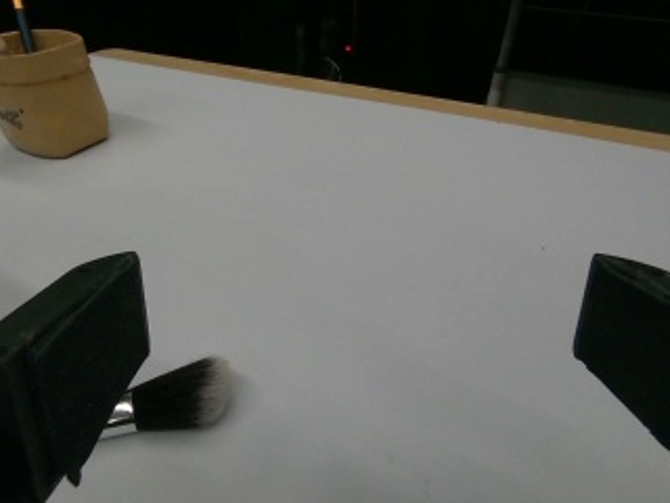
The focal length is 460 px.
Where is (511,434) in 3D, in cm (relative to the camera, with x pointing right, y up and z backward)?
(6.4, -6.6, -16.6)

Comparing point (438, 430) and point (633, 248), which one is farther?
point (633, 248)

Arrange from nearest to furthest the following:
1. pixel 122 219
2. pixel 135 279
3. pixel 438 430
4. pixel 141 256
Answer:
pixel 135 279, pixel 438 430, pixel 141 256, pixel 122 219

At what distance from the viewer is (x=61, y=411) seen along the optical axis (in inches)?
2.44

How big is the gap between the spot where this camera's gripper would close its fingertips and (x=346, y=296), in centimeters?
11.0

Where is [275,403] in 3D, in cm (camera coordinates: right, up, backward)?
(-2.3, -5.8, -17.4)

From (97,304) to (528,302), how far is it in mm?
198

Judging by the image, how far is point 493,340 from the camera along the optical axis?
0.201 meters

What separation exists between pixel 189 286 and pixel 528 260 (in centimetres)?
17.7

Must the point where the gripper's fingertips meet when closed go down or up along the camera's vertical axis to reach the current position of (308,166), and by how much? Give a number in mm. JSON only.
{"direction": "up", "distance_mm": 68}

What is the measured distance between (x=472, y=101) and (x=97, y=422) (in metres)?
1.790

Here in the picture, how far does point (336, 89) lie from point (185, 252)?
0.340 meters

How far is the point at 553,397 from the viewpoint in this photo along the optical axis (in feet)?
0.585

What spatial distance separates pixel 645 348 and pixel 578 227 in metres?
0.215

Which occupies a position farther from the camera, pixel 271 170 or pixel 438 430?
pixel 271 170

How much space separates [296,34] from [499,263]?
157.4cm

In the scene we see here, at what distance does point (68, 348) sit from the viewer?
0.209ft

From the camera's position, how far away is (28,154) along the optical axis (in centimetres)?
34.7

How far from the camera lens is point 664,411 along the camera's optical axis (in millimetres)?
75

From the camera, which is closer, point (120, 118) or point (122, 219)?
point (122, 219)

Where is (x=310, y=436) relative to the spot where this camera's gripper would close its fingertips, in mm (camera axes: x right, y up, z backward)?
(-14, -60, -51)

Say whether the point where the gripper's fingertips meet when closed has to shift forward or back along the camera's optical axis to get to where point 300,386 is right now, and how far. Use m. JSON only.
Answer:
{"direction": "forward", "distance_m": 0.067}

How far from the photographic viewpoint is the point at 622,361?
0.272 ft

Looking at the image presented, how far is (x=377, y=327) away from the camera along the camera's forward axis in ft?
0.674

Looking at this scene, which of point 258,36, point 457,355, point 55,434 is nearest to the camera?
point 55,434

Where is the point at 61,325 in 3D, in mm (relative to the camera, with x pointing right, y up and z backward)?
(-39, -11, -63)

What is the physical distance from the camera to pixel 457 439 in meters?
0.164
